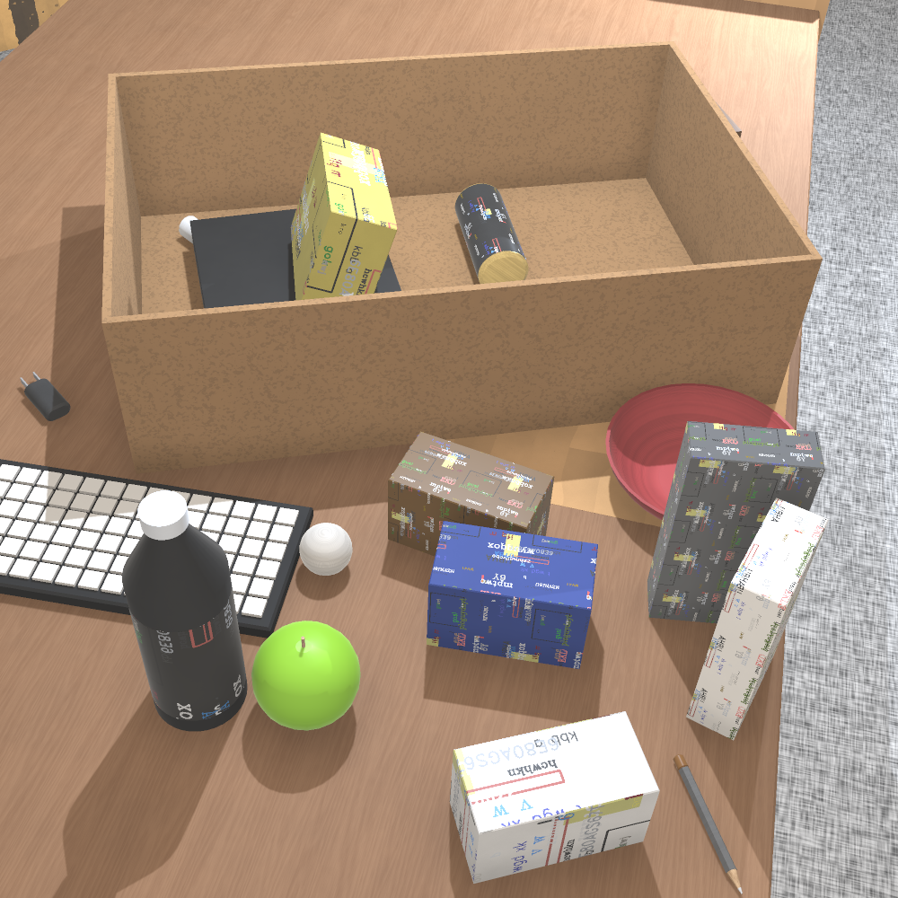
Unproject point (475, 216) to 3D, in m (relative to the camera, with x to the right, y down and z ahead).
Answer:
(0.028, -0.245, 1.233)

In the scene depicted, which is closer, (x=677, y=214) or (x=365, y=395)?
(x=365, y=395)

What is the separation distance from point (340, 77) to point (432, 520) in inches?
21.12

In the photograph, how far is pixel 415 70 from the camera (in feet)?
4.042

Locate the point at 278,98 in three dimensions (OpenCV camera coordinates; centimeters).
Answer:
(-17.9, -36.8, 122.5)

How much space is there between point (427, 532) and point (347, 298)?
201mm

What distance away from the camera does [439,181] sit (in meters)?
1.335

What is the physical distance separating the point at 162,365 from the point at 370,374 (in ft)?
0.567

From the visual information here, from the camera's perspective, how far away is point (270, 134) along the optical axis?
1.253 meters

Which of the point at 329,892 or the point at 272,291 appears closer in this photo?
the point at 329,892

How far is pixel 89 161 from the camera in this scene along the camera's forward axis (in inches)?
54.13

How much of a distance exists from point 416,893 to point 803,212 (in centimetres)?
92.0

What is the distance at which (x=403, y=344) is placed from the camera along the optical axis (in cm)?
97.8

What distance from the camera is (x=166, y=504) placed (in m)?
0.730

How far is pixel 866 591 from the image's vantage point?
1823 millimetres

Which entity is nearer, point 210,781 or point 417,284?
point 210,781

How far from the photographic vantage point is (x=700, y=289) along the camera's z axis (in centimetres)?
99.8
